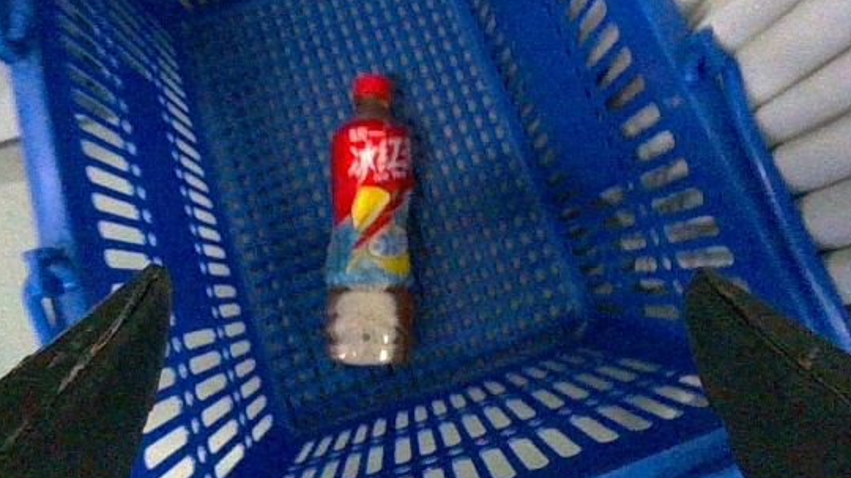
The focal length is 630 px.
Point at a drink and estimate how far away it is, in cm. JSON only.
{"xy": [367, 314], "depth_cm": 44.8}
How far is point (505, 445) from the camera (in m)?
0.324
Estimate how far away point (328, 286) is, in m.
0.468
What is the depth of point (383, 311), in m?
0.449
